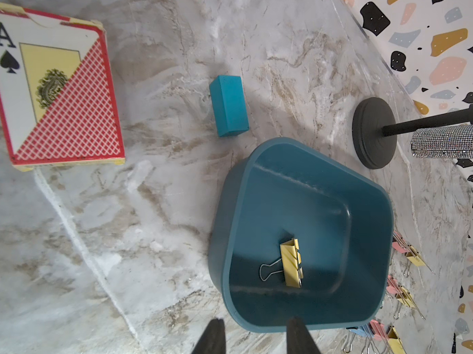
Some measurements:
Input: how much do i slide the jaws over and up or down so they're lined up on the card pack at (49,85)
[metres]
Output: Left 0.140 m, up 0.082 m
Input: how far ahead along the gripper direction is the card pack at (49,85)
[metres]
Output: 0.109 m
